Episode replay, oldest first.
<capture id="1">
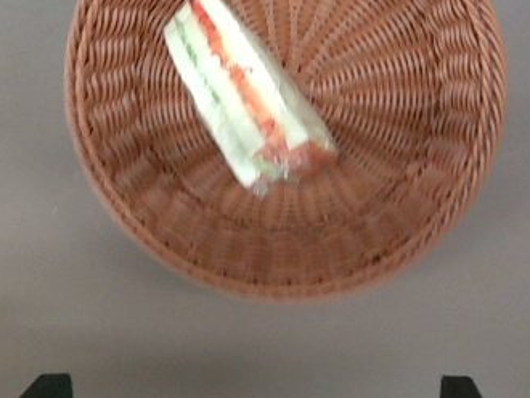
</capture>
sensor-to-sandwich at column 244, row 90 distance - 36.8cm
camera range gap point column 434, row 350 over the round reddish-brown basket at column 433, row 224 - 9.1cm
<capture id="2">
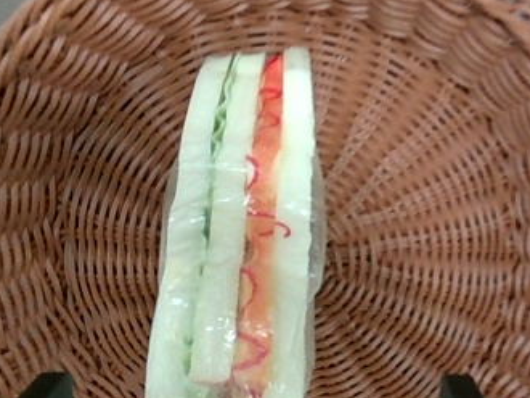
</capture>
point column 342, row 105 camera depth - 27.7cm
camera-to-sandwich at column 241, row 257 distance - 20.5cm
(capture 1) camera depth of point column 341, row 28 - 43.2cm
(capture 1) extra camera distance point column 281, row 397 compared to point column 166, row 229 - 8.6cm
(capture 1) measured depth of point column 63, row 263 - 52.3cm
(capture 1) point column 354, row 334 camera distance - 52.3cm
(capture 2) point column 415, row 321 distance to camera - 29.5cm
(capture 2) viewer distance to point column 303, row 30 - 27.7cm
